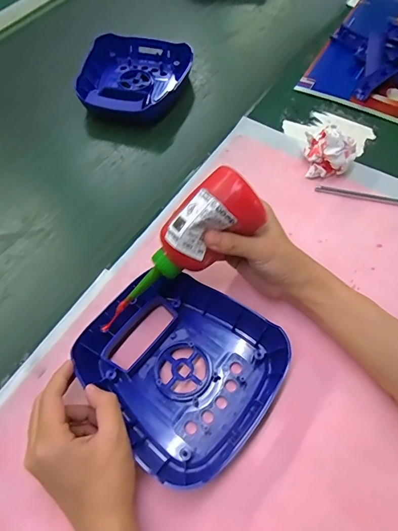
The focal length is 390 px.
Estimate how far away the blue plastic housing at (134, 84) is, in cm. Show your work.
Endpoints: (76, 78), (187, 78)
Real size ≈ 18.0 cm
Size in pixels = 187 - 76 = 111 px
Depth = focal length · real size / size in pixels = 390 · 18.0 / 111 = 63.2 cm
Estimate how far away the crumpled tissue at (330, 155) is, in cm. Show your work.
Endpoints: (328, 125), (328, 176)
Real size ≈ 6.7 cm
Size in pixels = 176 - 125 = 51 px
Depth = focal length · real size / size in pixels = 390 · 6.7 / 51 = 51.2 cm
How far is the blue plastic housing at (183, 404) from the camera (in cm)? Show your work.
Endpoints: (96, 317), (254, 431)
Real size ≈ 18.9 cm
Size in pixels = √((254 - 96)² + (431 - 317)²) = 195 px
Depth = focal length · real size / size in pixels = 390 · 18.9 / 195 = 37.8 cm
